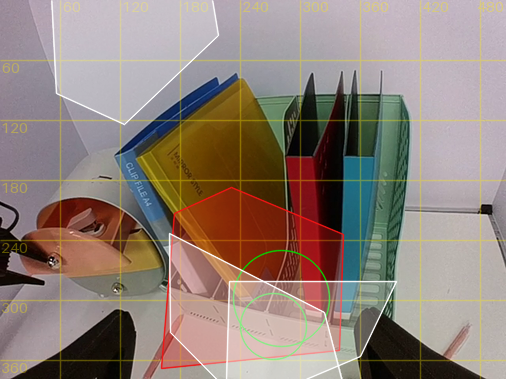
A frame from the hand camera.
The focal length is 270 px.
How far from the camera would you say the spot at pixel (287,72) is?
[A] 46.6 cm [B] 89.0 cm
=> A
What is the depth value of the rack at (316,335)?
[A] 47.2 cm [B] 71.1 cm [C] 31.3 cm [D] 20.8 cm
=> C
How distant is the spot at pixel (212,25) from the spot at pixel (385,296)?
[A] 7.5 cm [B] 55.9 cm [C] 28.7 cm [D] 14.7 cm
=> B
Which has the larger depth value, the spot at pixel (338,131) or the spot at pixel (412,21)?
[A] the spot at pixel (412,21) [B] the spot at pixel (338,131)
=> A
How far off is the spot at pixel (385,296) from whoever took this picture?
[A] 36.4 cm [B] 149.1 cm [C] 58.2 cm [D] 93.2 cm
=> A
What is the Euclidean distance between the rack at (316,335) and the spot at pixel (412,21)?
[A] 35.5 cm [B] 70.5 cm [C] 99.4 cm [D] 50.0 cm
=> D
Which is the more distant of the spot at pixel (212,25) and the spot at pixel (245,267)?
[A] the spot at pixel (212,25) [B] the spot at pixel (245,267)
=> A
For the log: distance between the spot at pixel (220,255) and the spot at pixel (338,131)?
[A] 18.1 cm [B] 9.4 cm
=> A
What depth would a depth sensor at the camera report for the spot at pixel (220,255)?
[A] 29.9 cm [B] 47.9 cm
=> A
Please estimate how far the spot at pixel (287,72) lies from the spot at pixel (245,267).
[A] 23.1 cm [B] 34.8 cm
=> B
